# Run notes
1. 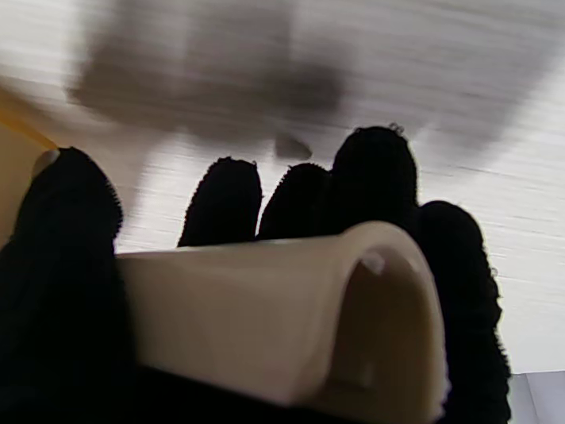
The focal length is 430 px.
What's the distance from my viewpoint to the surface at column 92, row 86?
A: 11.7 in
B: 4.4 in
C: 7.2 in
B

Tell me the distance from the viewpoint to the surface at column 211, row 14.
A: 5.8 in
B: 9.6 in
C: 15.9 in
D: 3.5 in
D

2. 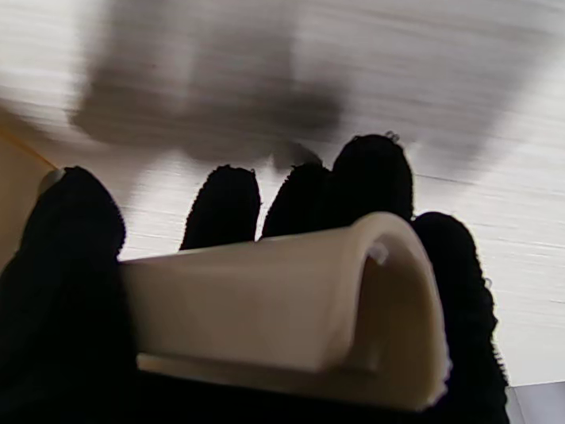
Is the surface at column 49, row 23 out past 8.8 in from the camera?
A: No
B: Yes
A

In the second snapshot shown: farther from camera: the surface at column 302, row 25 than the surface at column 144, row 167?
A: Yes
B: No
B

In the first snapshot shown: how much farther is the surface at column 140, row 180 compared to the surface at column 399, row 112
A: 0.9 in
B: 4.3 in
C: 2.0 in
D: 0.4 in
C

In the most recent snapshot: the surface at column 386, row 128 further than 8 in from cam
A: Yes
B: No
B

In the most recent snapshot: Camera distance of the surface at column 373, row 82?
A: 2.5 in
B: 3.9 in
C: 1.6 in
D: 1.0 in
B

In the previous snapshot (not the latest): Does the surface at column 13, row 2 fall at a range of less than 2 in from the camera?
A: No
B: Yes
A

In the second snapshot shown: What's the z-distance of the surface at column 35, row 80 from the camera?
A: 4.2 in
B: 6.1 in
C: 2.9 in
A

